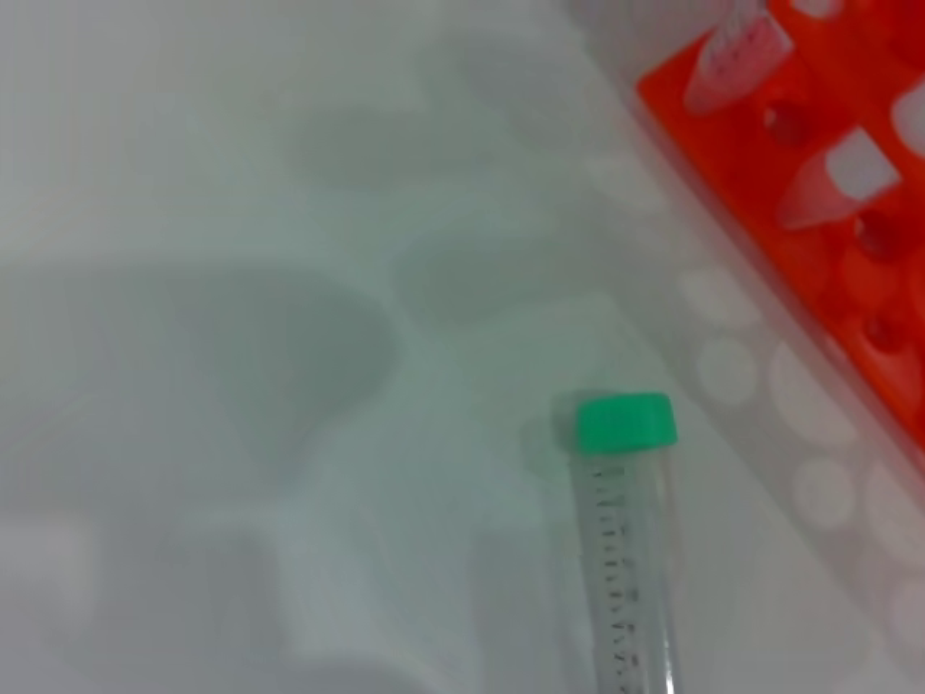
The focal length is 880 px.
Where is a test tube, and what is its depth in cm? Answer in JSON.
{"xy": [626, 550], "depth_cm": 19.4}
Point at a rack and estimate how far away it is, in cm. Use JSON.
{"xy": [752, 152], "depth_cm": 21.7}
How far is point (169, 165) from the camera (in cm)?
18.8
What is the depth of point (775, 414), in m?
0.212
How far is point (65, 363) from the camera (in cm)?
17.4
